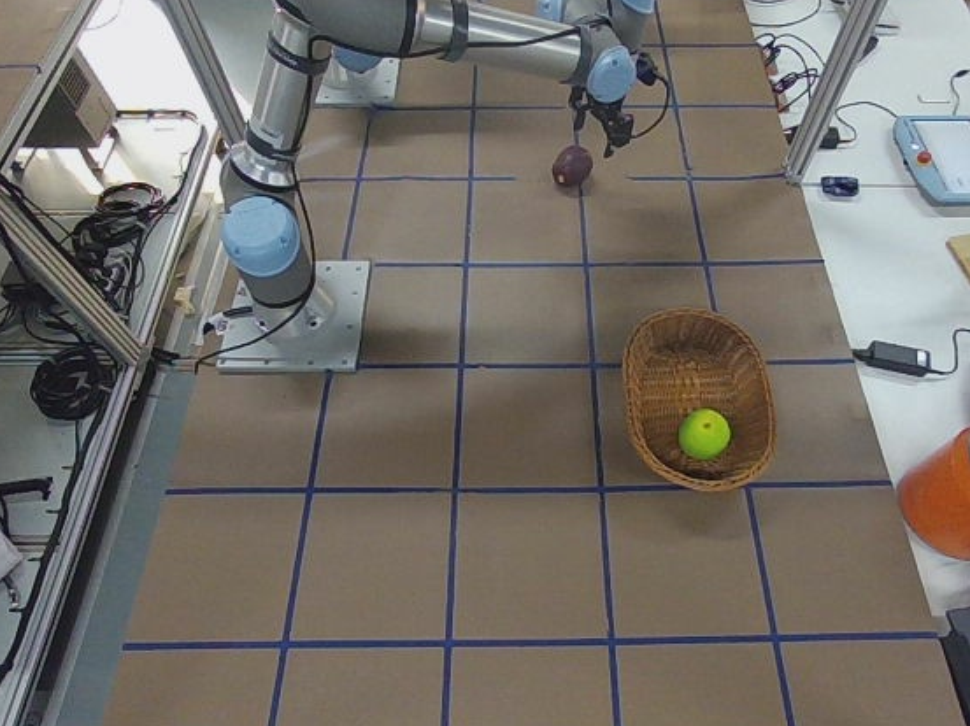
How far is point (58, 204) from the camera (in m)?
2.304
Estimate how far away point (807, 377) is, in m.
1.161
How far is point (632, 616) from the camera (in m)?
0.961
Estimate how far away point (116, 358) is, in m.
1.943
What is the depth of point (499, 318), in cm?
123.7
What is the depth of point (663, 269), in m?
1.294
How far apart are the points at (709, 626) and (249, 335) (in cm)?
93.1
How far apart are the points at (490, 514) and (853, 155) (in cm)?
126.0
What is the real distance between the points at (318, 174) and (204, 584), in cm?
89.6
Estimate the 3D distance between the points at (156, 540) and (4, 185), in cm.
102.1
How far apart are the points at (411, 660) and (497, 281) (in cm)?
70.7
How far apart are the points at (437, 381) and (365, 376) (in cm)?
13.3
